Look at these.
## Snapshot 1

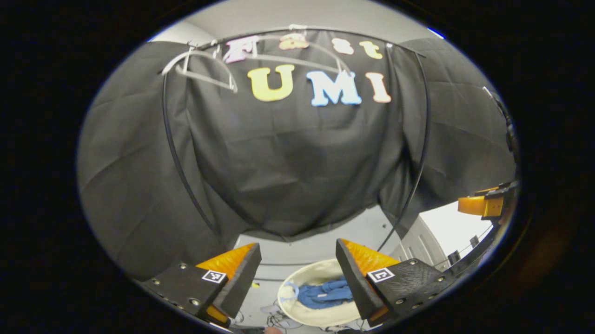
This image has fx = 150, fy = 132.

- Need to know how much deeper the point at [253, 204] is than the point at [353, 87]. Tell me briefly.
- 22 cm, approximately.
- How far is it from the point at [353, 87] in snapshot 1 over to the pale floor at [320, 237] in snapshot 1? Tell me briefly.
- They're about 138 cm apart.
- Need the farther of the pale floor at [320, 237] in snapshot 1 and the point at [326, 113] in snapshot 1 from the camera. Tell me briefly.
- The pale floor at [320, 237] in snapshot 1, I'd say.
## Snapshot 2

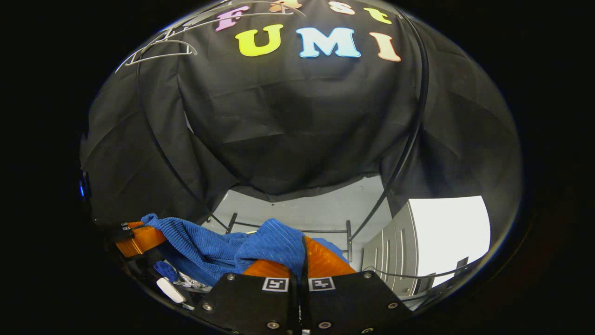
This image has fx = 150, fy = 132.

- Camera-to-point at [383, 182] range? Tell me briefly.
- Its depth is about 115 cm.
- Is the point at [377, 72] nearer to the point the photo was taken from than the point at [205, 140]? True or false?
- true
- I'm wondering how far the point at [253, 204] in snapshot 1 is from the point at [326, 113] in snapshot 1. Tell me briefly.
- It comes to 95 cm.
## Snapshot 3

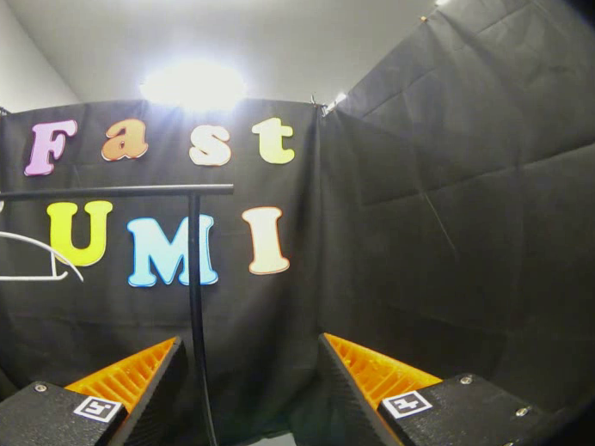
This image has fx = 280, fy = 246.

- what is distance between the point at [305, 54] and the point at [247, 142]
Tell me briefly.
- Estimated: 183 cm.
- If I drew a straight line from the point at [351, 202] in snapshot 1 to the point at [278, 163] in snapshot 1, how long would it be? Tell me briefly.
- Best guess: 73 cm.
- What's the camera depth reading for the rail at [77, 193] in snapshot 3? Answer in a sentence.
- The camera is 33 cm from the rail at [77, 193] in snapshot 3.
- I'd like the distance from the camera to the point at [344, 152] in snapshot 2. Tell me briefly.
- The point at [344, 152] in snapshot 2 sits about 99 cm away.
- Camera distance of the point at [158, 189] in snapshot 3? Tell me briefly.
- Approximately 36 cm.
